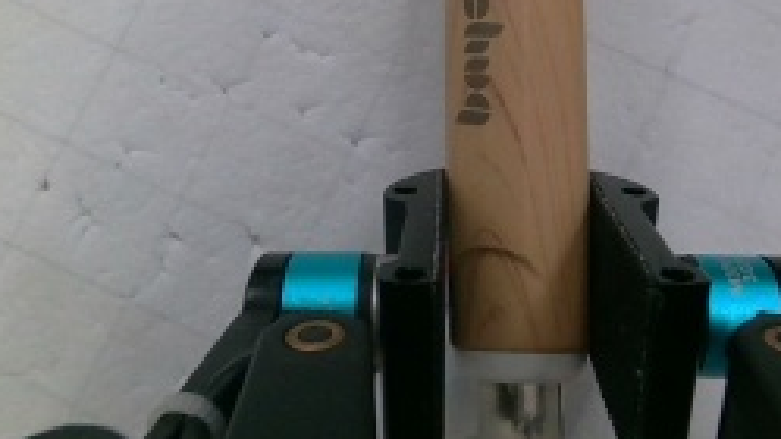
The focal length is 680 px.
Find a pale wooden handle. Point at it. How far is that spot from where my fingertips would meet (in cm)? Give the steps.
Where the fingertips would meet: at (510, 236), depth ≈ 11.2 cm
Pale wooden handle: at (515, 98), depth ≈ 8.6 cm
Ahead = object depth - fingertip depth = 8.6 - 11.2 = -2.6 cm
Right of the fingertips ≈ -0.2 cm
Down from the fingertips ≈ -1.9 cm
Distance = √(ahead² + right² + down²) = √((-2.6)² + (-0.2)² + (-1.9)²) = 3.2 cm
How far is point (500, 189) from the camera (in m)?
0.085
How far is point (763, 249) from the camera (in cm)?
12.3
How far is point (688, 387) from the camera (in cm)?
7.2
